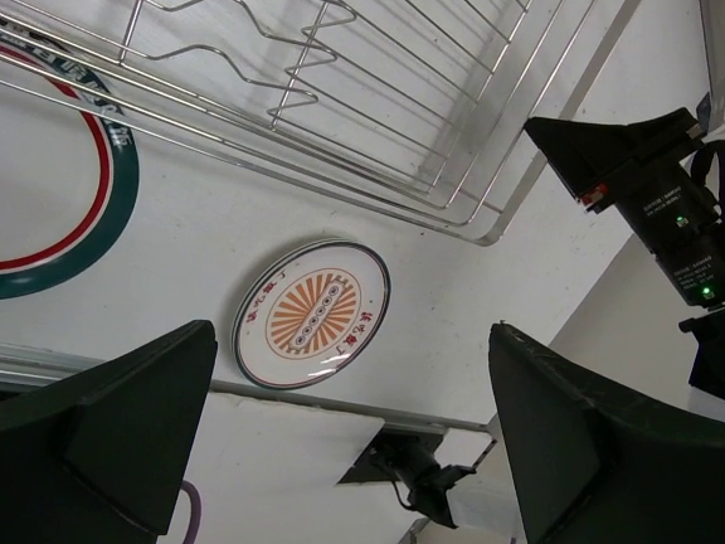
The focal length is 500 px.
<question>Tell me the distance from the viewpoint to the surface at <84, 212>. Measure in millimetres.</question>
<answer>344</answer>
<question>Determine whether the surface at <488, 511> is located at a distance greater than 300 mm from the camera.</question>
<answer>yes</answer>
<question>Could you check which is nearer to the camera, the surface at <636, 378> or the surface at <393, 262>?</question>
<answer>surface at <393, 262></answer>
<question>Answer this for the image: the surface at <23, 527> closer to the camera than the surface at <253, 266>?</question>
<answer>yes</answer>
